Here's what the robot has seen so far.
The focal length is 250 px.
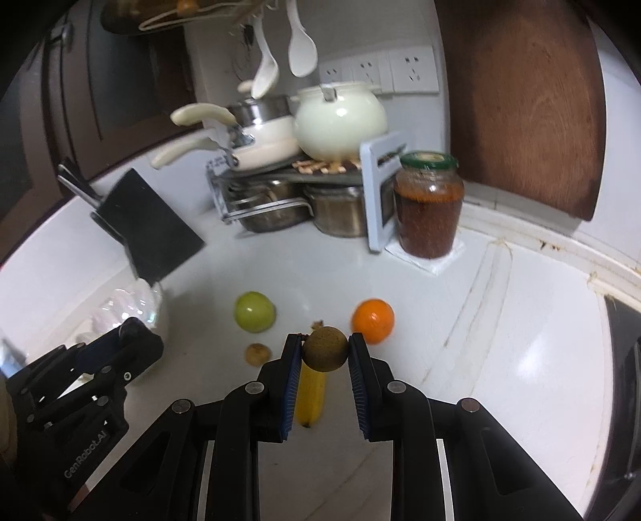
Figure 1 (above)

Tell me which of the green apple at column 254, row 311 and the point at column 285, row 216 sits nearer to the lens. the green apple at column 254, row 311
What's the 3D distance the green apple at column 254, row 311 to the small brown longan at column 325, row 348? 17.9 cm
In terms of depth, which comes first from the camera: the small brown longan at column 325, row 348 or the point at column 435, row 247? the small brown longan at column 325, row 348
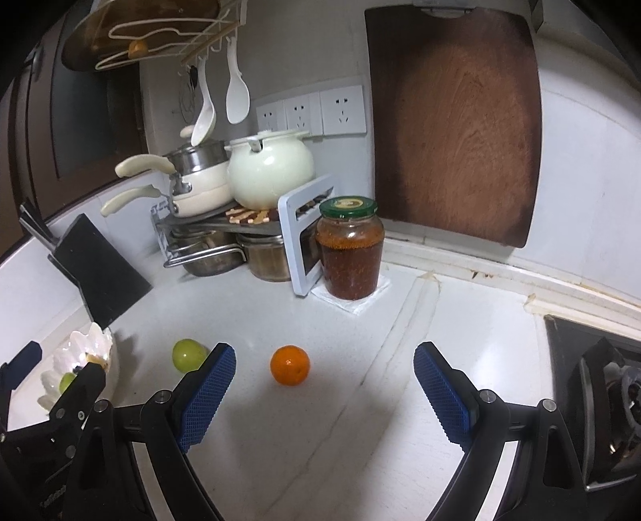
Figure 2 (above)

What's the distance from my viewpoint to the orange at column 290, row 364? 25.0 cm
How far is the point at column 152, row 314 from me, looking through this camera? 39.8 cm
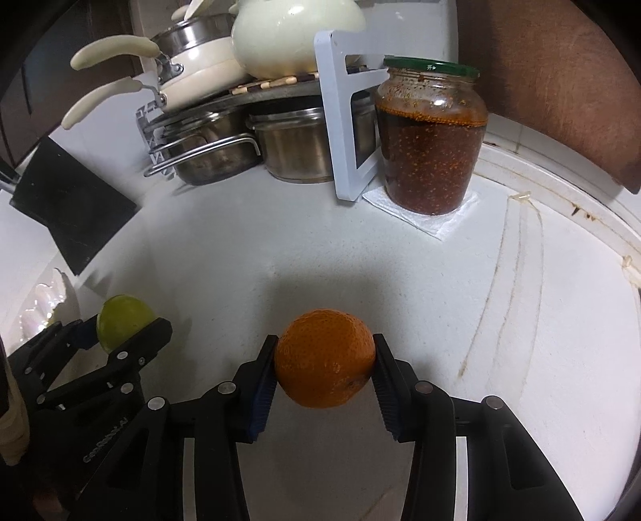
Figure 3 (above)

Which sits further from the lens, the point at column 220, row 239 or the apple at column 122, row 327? the point at column 220, row 239
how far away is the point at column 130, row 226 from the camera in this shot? 31.1 cm
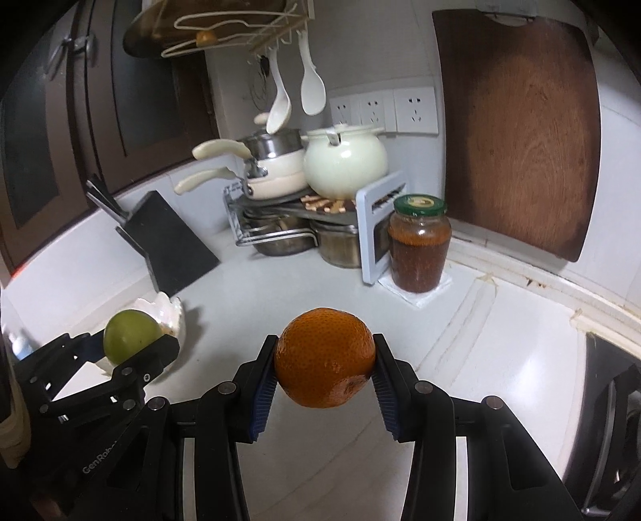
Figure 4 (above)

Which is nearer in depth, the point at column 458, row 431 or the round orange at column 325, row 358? the point at column 458, row 431
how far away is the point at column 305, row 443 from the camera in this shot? 22.0 cm
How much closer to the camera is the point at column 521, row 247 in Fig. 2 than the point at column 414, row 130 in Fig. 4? 8.1 cm
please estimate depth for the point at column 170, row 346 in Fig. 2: 32.5 cm
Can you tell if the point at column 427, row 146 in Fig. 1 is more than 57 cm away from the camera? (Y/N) N
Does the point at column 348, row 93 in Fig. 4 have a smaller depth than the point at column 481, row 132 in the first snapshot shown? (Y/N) N
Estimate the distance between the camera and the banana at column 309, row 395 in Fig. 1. 19.5 cm
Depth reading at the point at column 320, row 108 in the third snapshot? 20.3 cm
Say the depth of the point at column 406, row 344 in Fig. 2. 30.1 cm
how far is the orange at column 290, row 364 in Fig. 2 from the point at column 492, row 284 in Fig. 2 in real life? 36.9 cm
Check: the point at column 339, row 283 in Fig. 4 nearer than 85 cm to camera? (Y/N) Y
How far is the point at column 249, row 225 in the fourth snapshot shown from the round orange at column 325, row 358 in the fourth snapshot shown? 49.8 cm
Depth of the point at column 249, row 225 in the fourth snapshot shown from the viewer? 53.2 cm
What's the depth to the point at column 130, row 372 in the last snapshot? 8.9 cm
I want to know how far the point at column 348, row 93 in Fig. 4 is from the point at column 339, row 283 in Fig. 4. 40.4 cm
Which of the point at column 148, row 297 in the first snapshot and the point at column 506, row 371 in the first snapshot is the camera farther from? the point at column 148, row 297 in the first snapshot
